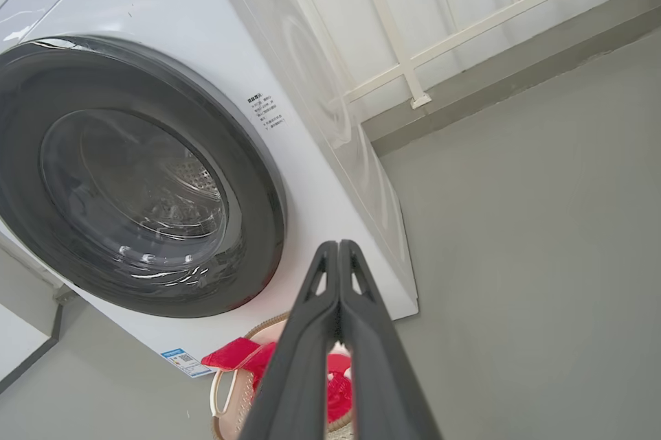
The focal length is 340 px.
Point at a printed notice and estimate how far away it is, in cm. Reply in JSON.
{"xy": [262, 104], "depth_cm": 43.6}
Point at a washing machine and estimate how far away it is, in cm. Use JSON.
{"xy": [119, 108], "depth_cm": 43.6}
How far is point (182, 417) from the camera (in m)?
0.812
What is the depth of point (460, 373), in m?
0.549
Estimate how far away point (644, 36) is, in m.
1.000
